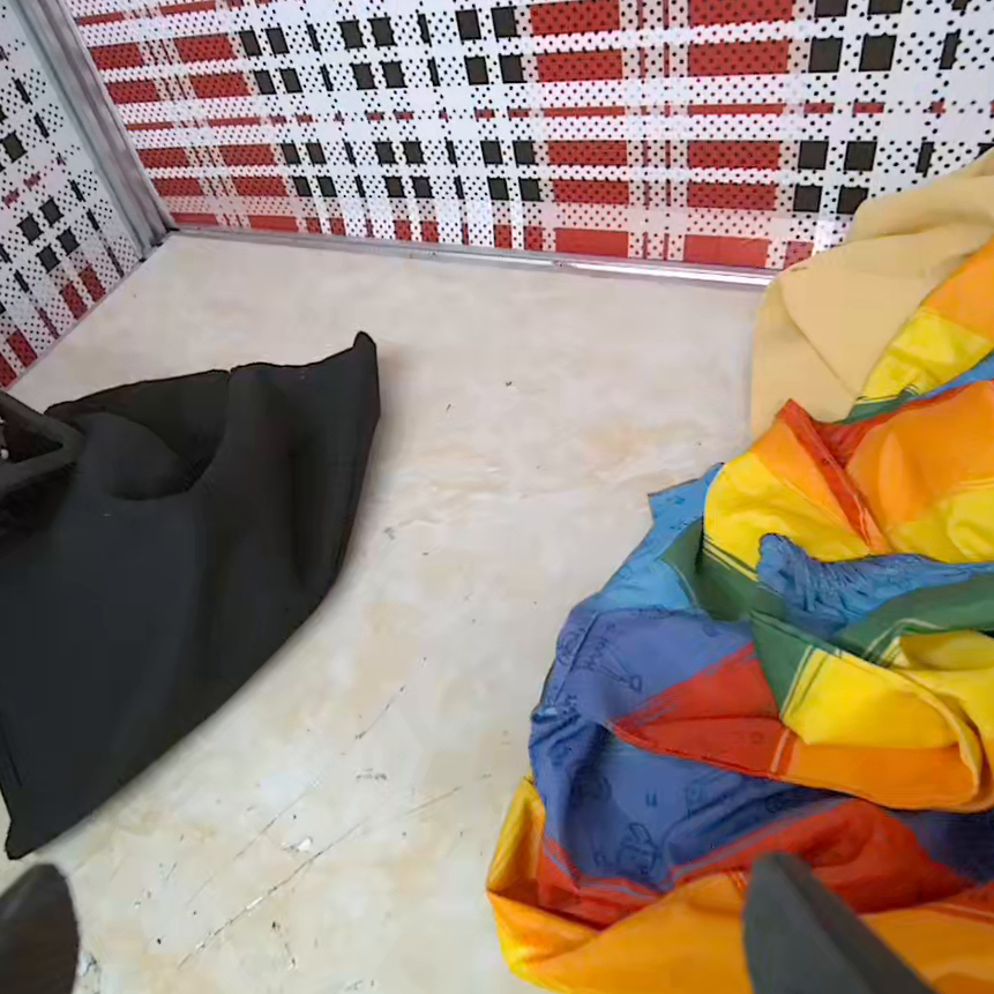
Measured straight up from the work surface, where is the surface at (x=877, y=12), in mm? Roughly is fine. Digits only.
154
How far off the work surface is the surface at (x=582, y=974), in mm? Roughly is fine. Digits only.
79
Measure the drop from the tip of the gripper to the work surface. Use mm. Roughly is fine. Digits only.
277
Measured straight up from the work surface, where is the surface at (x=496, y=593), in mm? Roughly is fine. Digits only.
0
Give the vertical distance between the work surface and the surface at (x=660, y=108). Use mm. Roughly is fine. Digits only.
99
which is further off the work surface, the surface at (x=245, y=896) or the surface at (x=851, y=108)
surface at (x=851, y=108)
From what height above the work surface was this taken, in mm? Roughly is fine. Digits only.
376
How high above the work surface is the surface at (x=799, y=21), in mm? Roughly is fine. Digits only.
152
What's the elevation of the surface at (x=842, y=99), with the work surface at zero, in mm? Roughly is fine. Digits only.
102
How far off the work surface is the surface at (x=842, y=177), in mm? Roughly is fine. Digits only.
48
